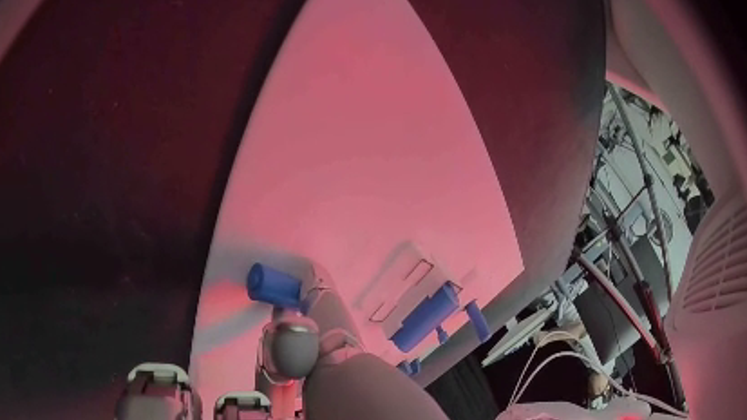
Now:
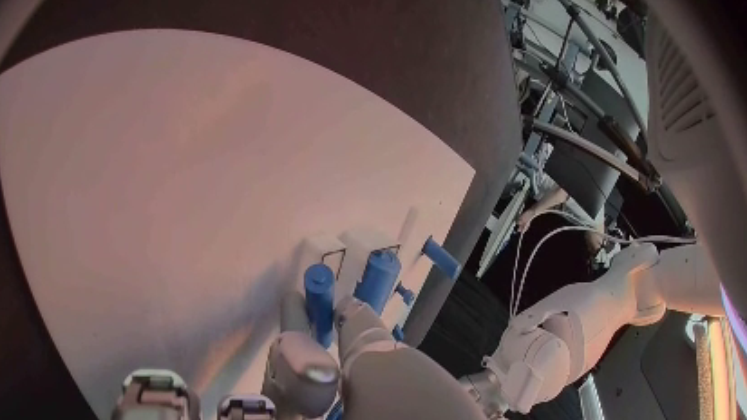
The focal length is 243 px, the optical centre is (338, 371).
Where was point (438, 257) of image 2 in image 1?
[476, 319]
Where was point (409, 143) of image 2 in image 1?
[495, 219]
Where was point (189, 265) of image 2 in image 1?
[351, 194]
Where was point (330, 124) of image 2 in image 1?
[464, 174]
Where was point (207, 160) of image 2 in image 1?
[402, 139]
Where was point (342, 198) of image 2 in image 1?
[444, 228]
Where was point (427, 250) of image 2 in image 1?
[469, 309]
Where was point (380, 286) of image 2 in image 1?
[438, 313]
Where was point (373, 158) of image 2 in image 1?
[472, 214]
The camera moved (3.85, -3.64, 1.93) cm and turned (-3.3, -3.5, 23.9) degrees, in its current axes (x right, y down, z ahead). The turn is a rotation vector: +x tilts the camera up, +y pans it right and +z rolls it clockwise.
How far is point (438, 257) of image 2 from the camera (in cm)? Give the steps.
In image 1: (476, 319)
Lens distortion: too large to triangulate
Depth: about 22.8 cm
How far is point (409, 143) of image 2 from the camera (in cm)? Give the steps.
In image 1: (495, 219)
Lens distortion: too large to triangulate
Depth: about 12.9 cm
